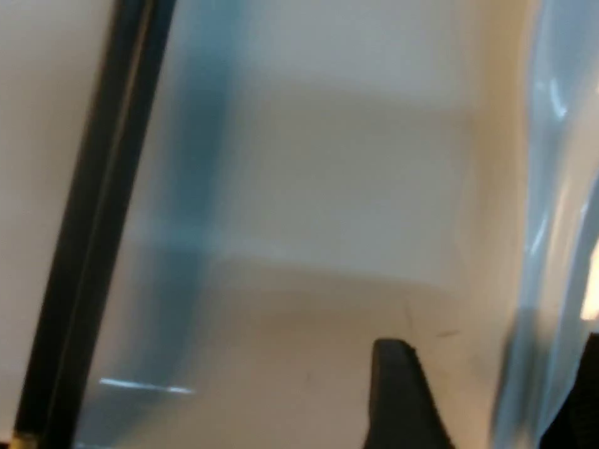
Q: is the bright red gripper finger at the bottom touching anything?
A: the gripper finger at the bottom is actually black, not red, and it's hard to tell from this blurry view if it's touching anything.
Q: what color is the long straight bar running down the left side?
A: it's black.
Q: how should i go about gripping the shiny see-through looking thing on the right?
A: go in slowly and squeeze gently, since it looks smooth and could slip or bend.
Q: What is the distance between the camera and the spot at pixel [88, 249]? Answer in a sentence.
A: The camera is 14 centimetres from the spot at pixel [88, 249].
Q: Check whether the distance from the camera to the point at [20, 99] is below 8 centimetres.
A: no
